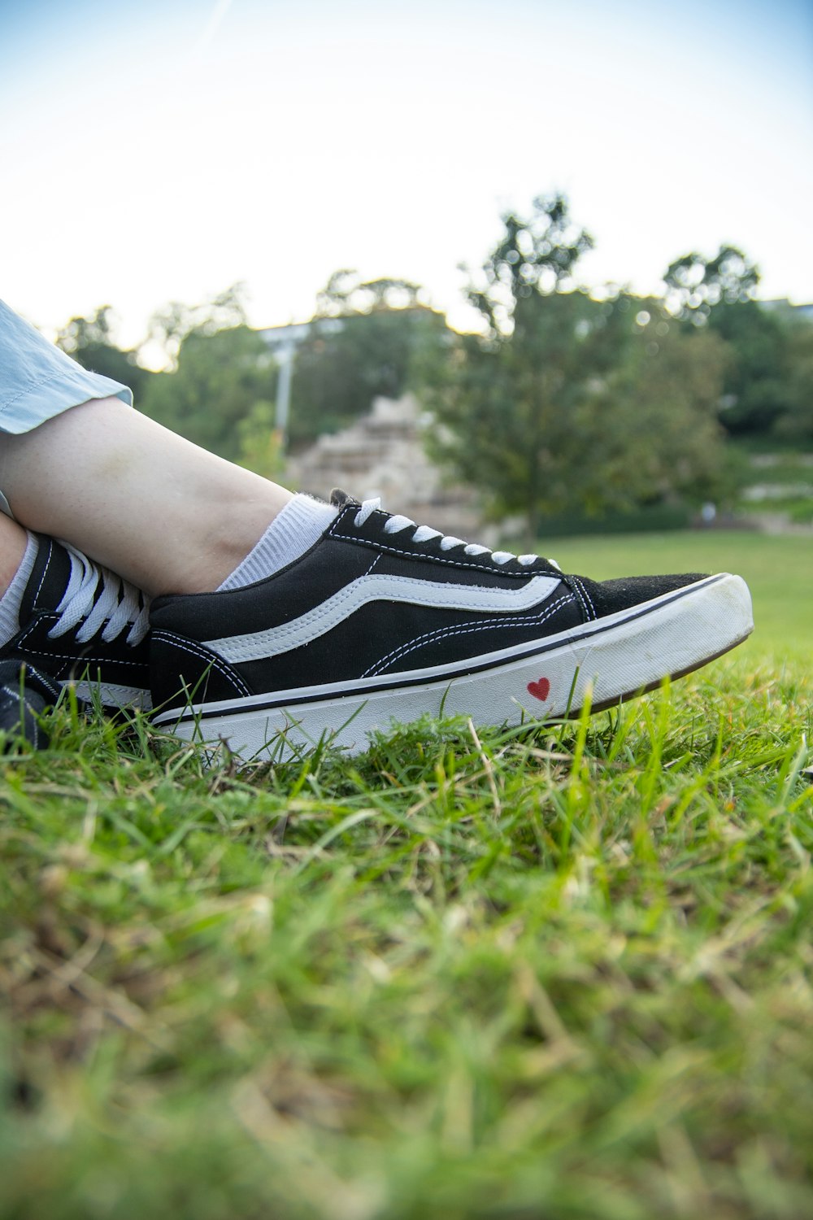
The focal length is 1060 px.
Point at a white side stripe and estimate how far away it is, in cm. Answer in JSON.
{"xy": [378, 593], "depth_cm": 47.8}
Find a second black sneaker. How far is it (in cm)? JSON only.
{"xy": [424, 639], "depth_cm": 47.8}
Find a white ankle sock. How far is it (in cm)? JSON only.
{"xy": [283, 541], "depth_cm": 48.1}
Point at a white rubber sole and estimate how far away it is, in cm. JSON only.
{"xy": [491, 676], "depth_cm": 47.4}
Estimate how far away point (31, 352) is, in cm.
46.8
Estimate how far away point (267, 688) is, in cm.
46.7
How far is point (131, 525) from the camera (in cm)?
47.0
